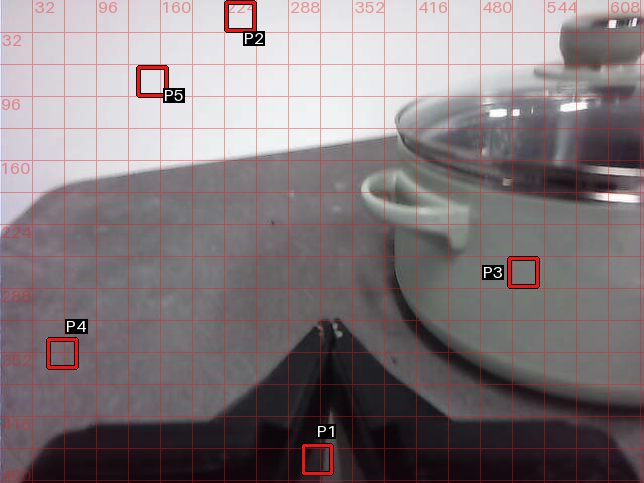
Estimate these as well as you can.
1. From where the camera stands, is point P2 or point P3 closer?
point P3
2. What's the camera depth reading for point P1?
about 10.8 centimetres
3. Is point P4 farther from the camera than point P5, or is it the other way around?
point P5
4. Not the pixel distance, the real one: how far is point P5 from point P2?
about 16.4 centimetres
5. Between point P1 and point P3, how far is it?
about 15.4 centimetres
